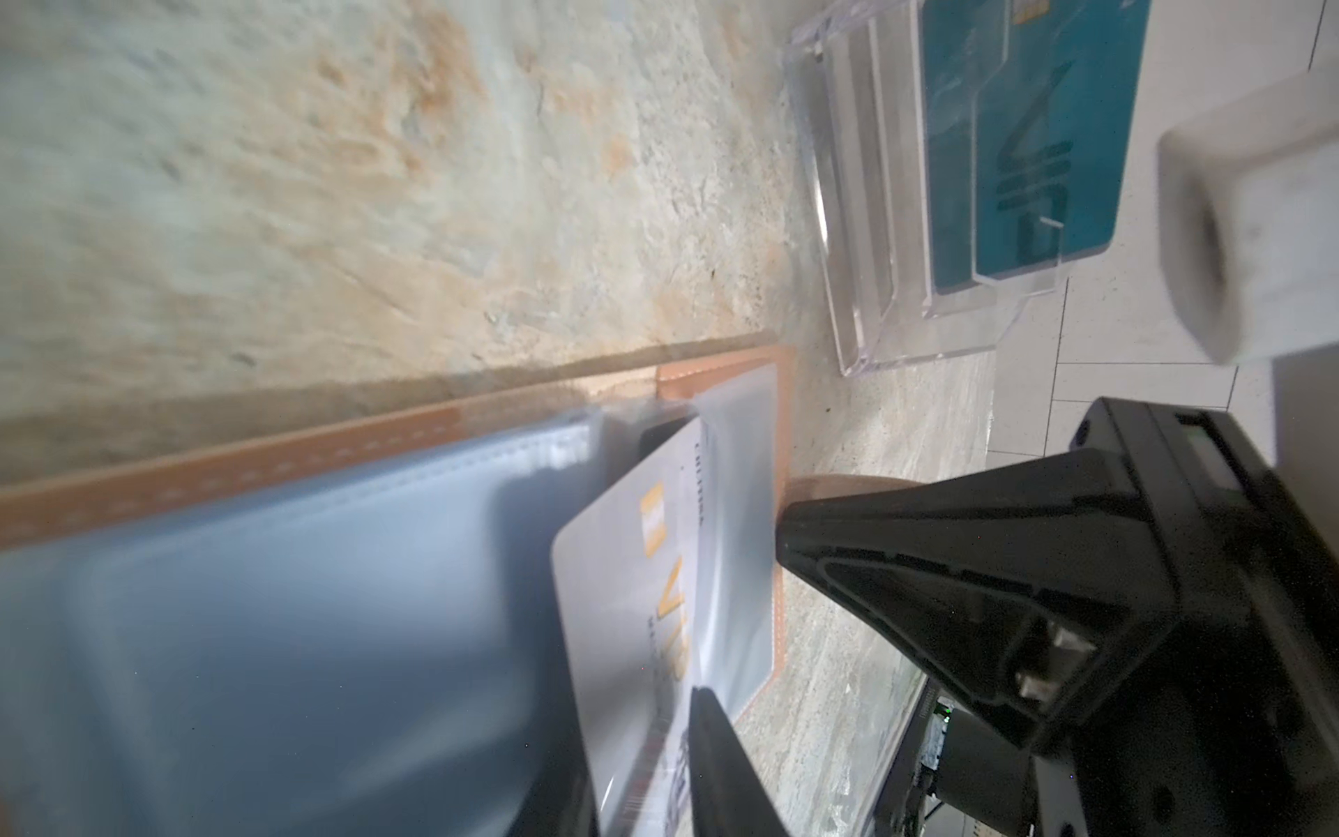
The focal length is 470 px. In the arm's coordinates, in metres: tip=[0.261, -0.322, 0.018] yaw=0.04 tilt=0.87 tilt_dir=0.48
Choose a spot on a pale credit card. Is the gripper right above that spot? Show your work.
Pale credit card: pixel (630, 580)
Spot straight below the gripper: (648, 704)
Gap right in the picture ≈ -0.005 m
Gap up in the picture ≈ 0.027 m
Picture right, in the arm's axes = (cos(yaw), sin(yaw)) = (cos(0.04), sin(0.04)) = (0.999, 0.040)
Picture up, in the arm's axes = (-sin(yaw), cos(yaw)) = (-0.040, 0.999)
Move = gap right × picture right + gap up × picture up = -0.005 × (0.999, 0.040) + 0.027 × (-0.040, 0.999) = (-0.006, 0.027) m
Goal = tip + move = (0.261, -0.322) + (-0.006, 0.027) = (0.255, -0.295) m
Length of the move = √((-0.006)² + 0.027²) = 0.028 m
Lined up (within 0.02 m)? 0.028 ≥ 0.02, so no
